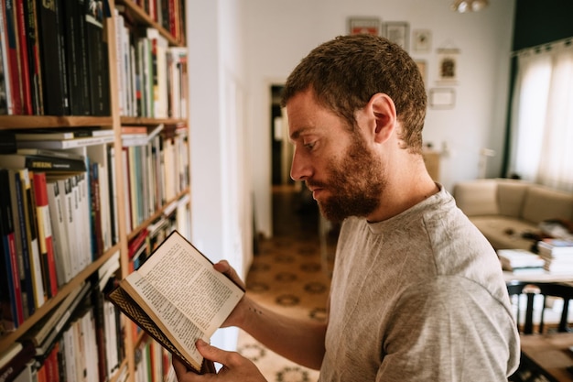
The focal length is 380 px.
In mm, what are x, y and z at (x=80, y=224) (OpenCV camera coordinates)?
(-473, 78, 881)

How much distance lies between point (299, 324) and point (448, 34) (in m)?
5.28

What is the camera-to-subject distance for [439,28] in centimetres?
520

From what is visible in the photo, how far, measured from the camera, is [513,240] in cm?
370

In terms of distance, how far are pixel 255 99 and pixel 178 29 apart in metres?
3.29

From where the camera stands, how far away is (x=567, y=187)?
4242 millimetres

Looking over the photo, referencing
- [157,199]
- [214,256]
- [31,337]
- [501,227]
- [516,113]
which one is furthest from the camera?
[516,113]

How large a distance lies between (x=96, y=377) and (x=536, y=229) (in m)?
4.31

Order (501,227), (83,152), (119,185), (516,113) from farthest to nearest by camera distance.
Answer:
(516,113) → (501,227) → (119,185) → (83,152)

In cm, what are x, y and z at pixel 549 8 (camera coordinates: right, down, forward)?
(314, -217, 459)

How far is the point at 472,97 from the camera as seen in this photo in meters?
5.39

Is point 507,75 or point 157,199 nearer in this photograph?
point 157,199

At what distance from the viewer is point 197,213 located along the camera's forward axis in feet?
7.23

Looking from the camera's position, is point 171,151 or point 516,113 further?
point 516,113

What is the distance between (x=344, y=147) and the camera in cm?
76

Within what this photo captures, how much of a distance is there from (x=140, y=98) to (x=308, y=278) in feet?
9.39

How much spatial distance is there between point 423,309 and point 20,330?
67 centimetres

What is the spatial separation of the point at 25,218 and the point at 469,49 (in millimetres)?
5817

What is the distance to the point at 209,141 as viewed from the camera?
214cm

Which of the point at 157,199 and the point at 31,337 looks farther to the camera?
the point at 157,199

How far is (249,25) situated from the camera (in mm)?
4973

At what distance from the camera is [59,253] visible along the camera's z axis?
0.80 m

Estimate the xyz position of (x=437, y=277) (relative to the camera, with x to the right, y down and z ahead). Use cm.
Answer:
(23, 13, 60)
